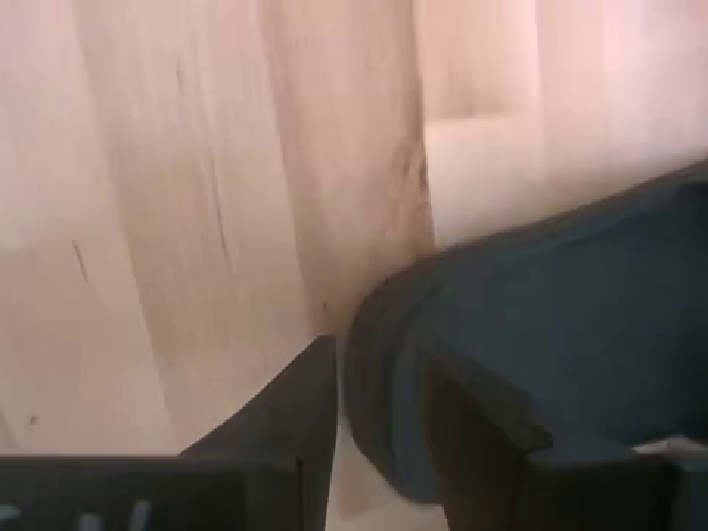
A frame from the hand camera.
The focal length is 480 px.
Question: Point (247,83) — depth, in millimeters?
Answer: 135 mm

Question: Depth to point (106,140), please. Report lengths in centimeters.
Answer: 12.5 cm

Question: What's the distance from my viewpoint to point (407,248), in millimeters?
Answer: 161 mm

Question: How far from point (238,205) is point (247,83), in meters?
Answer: 0.035 m

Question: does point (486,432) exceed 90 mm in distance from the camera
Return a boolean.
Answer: false

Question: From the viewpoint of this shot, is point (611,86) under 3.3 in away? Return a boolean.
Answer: false

